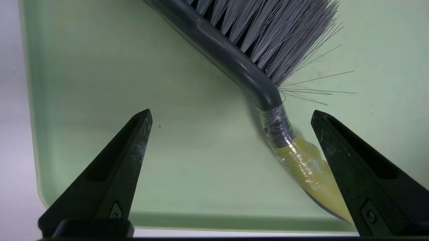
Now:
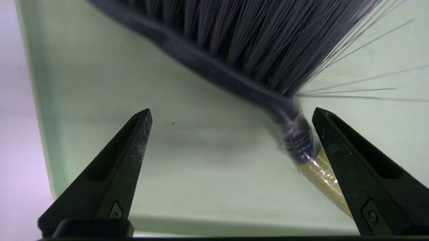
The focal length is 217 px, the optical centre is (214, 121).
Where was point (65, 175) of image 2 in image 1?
[53, 176]
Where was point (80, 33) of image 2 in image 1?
[77, 44]
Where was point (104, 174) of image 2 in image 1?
on the gripper
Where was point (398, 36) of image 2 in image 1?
[339, 62]
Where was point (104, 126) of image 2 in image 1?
[95, 128]
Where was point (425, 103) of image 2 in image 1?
[359, 114]
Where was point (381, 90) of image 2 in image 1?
[328, 102]
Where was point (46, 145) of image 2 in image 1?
[34, 146]
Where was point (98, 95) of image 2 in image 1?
[91, 100]
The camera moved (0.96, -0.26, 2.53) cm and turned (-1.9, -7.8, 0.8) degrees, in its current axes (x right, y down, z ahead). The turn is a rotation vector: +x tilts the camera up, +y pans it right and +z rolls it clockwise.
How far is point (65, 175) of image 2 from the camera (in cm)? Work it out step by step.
Same point in image 1: (53, 176)
Lens distortion: small
Without the rotation = (53, 176) rotated by (1.9, 7.8, -0.8) degrees = (96, 166)
Shift in x = 96 - 65 = 31 px
Pixels from centre = 96 - 214 = -118 px
Depth = (focal length * move right - pixels from centre * move ahead) / shift = (217 * 0.96 - (-118) * 2.53) / 31 = (208.32 - (-298.54)) / 31 = 506.86 / 31 = 16.4 cm
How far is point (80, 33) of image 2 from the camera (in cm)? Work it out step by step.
Same point in image 1: (77, 44)
Lens distortion: small
Without the rotation = (77, 44) rotated by (1.9, 7.8, -0.8) degrees = (113, 43)
Shift in x = 113 - 80 = 33 px
Pixels from centre = 113 - 214 = -101 px
Depth = (focal length * move right - pixels from centre * move ahead) / shift = (217 * 0.96 - (-101) * 2.53) / 33 = (208.32 - (-255.53)) / 33 = 463.85 / 33 = 14.1 cm
